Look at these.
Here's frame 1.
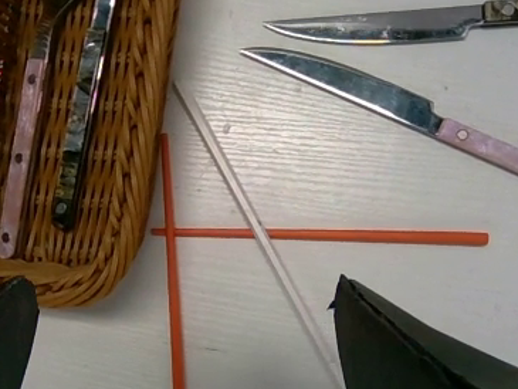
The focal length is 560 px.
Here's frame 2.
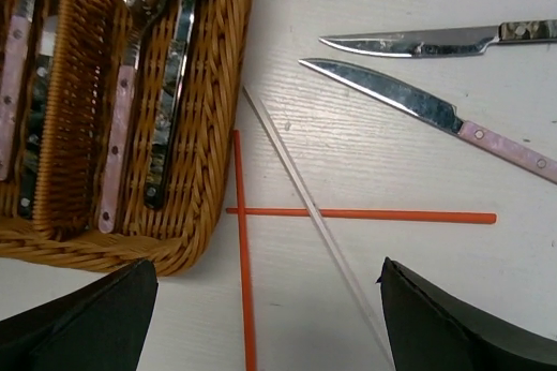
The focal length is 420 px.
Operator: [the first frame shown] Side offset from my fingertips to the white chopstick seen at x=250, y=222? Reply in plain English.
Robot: 3.0 centimeters to the right, roughly.
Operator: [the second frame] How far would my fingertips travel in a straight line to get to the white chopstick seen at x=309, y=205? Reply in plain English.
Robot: 14.8 centimeters from the fingertips.
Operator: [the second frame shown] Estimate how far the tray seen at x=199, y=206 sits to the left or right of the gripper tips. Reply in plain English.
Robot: About 4.4 centimeters to the left, I think.
